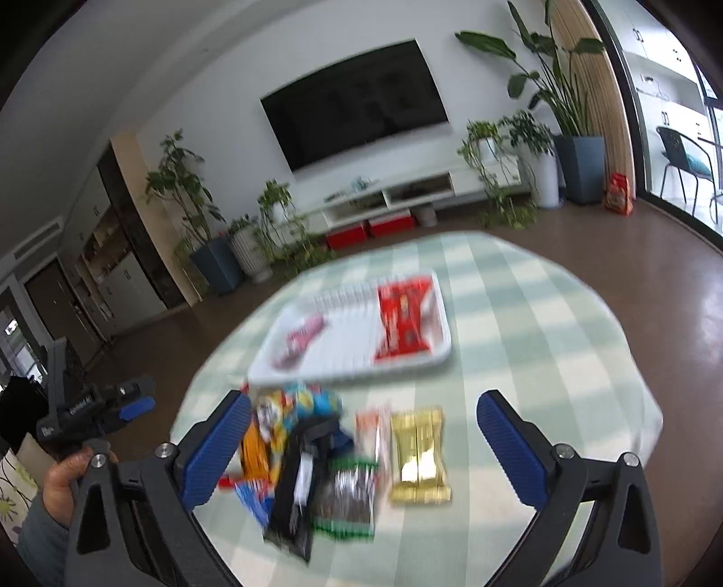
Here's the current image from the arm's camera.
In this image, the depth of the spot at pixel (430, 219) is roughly 202.3 cm.
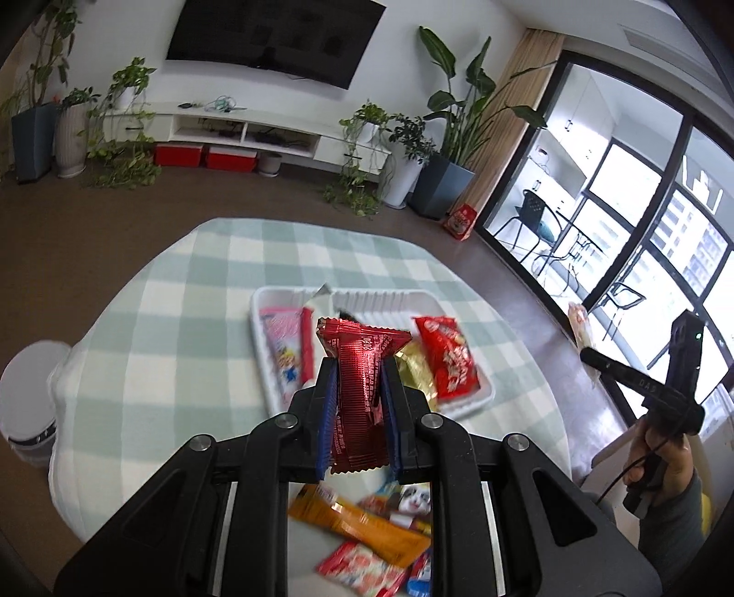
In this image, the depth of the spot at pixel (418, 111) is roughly 212.6 cm.
